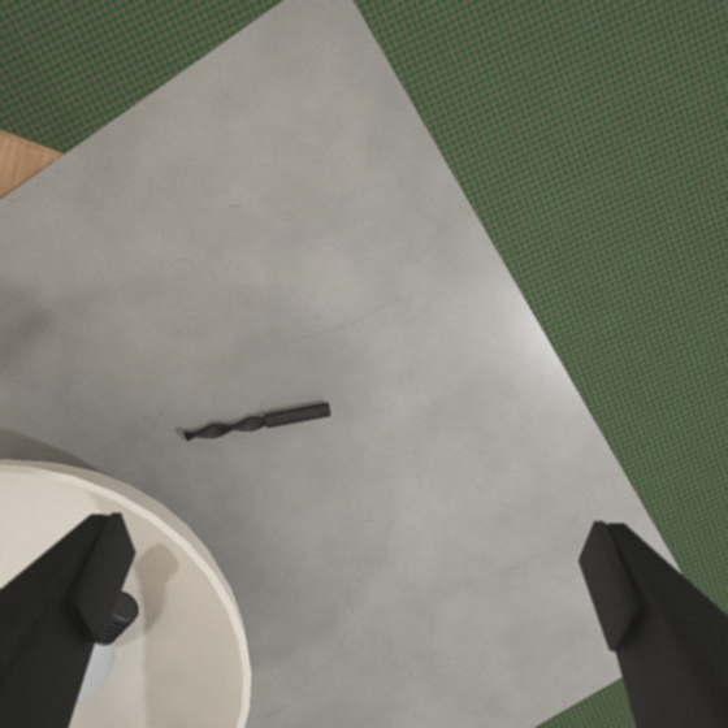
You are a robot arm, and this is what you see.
Is it more than 150 millimeters from the camera to the bowl at (174,598)? Yes or no? Answer: Yes.
Is it more than 400 millimeters from the camera to point (74,425)? Yes or no? Answer: No.
Is it more than 2000 millimeters from the camera to point (589,391)? Yes or no? Answer: No.
Is it more than 2000 millimeters from the camera to point (495,152)? Yes or no? Answer: No.
Is it more than 2000 millimeters from the camera to point (661,242)? Yes or no? Answer: No.
Is it more than 120 millimeters from the camera to point (345,554)? Yes or no? Answer: Yes.
